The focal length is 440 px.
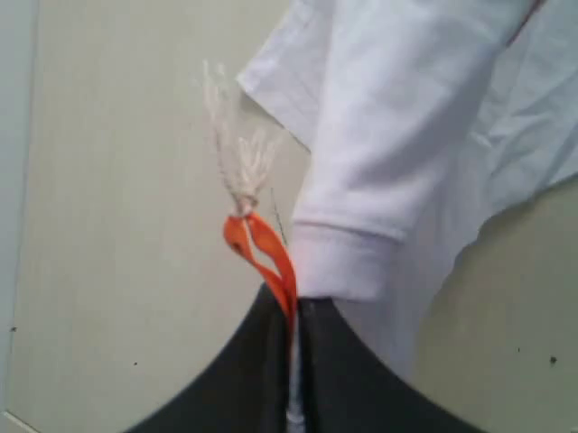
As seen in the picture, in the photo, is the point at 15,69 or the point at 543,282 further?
the point at 15,69

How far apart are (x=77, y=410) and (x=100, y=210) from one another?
0.249m

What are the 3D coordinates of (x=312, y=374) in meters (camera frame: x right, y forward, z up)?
(0.004, 0.078, -0.031)

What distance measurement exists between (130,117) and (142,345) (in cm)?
24.8

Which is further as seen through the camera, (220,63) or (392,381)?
(220,63)

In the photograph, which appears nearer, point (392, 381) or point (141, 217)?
point (392, 381)

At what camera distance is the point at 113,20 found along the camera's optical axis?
0.459m

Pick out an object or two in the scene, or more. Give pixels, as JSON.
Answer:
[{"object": "orange neck tag", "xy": [262, 248]}, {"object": "frayed cream string", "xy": [236, 144]}]

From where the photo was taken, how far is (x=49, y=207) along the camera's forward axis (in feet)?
1.717

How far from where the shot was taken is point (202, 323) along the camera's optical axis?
0.460m

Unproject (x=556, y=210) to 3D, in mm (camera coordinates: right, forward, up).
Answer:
(198, 331, -10)

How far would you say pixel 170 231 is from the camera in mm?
464

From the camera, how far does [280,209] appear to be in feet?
1.354

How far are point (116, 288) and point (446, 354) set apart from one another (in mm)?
348

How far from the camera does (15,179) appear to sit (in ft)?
1.695

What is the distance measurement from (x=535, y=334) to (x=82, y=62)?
498 millimetres

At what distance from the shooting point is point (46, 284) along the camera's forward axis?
21.19 inches

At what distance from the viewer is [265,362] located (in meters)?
0.078
